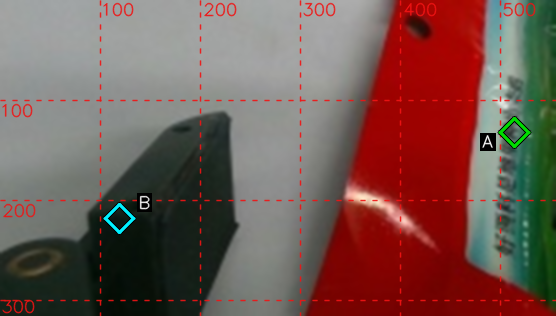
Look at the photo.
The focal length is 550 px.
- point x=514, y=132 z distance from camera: 14.1 cm
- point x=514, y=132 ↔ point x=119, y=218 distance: 11.1 cm
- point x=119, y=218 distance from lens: 6.7 cm
